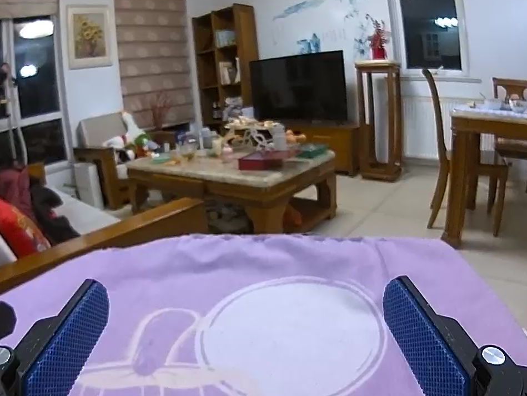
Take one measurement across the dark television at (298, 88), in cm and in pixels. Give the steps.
Physical span ≈ 70.2 cm
Edges: (296, 55), (301, 120)
Span in pixels = √((301 - 296)² + (120 - 55)²) = 65 px
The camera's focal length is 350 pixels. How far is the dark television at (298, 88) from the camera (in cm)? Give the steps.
Distance = focal length × physical span / span in pixels = 350 × 70.2 / 65 = 378.0 cm
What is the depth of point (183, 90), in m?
4.334
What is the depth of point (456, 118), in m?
1.503
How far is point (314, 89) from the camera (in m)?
3.411
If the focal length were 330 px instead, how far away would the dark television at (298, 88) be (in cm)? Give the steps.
Distance = focal length × physical span / span in pixels = 330 × 70.2 / 65 = 356.4 cm
